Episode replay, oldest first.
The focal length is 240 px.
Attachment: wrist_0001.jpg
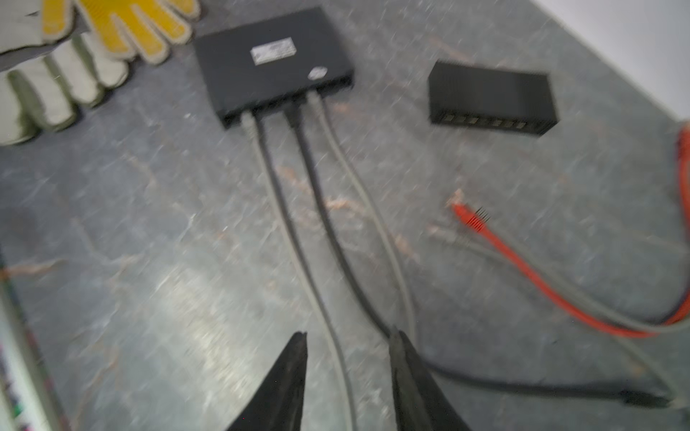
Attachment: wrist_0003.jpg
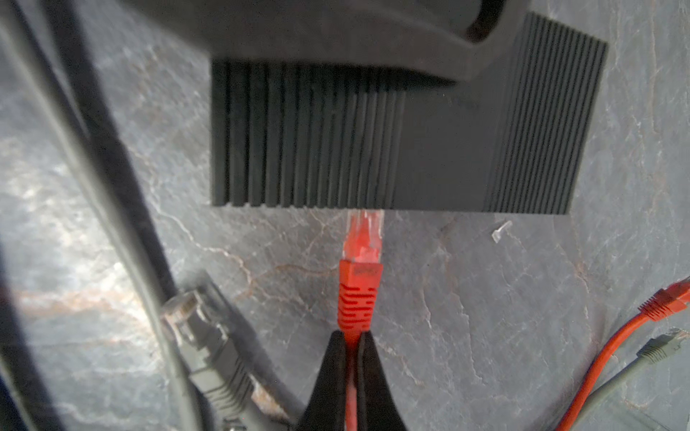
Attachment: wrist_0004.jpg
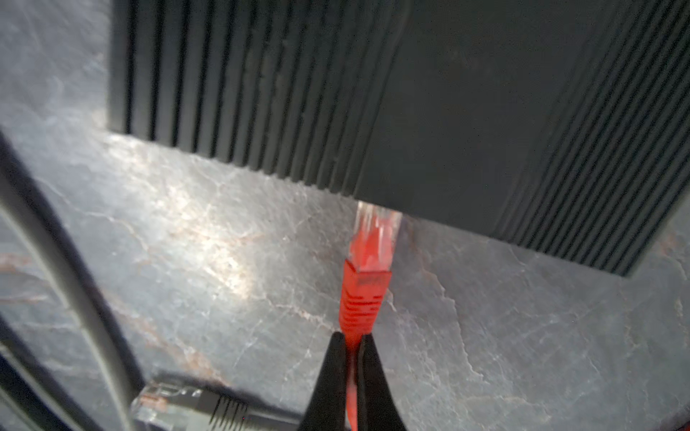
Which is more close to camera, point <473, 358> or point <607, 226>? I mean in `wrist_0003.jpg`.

Point <473, 358> is closer to the camera.

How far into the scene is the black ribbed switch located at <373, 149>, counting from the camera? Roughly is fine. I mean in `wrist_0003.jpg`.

Around 71 millimeters.

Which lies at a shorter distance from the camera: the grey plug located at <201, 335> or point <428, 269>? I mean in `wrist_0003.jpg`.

The grey plug located at <201, 335>.

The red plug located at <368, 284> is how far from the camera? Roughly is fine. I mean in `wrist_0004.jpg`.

About 74 millimeters from the camera.

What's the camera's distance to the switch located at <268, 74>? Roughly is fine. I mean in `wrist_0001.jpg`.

Somewhere near 267 millimeters.

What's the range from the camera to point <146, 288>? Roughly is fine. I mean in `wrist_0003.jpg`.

Somewhere near 79 millimeters.

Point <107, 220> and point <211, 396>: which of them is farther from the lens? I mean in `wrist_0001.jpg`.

I think point <107, 220>.

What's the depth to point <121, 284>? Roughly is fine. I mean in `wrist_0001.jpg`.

The camera is 215 millimeters from point <121, 284>.

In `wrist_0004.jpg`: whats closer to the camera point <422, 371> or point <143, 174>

Point <143, 174> sits closer.

